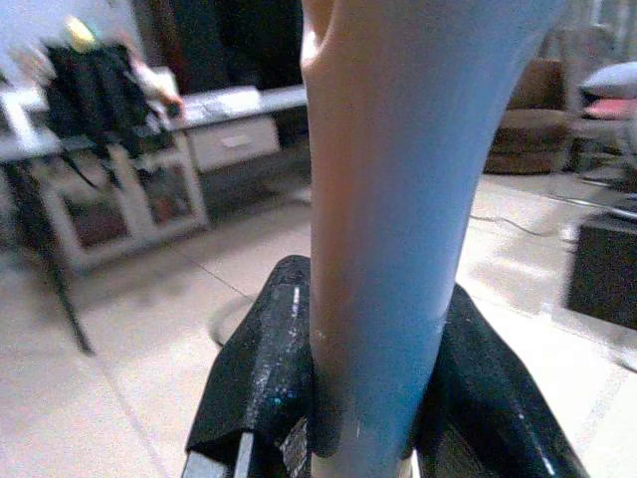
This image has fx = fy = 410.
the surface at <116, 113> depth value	104.8cm
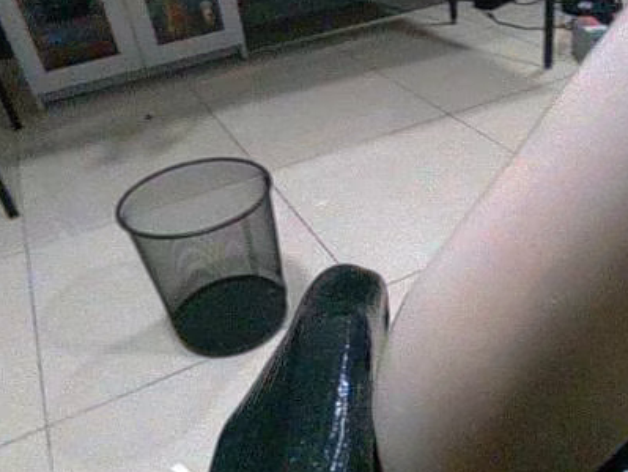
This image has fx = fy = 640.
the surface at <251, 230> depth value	91.4cm
